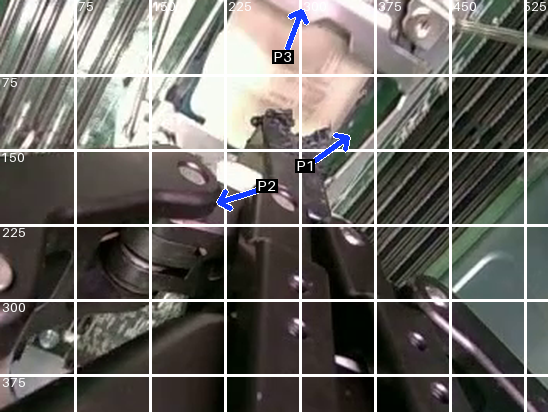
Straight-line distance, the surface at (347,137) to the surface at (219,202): 8.1 centimetres.
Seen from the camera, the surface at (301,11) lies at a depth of 16.0 centimetres.
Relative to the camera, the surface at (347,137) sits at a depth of 19.1 centimetres.
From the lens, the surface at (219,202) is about 12.1 centimetres away.
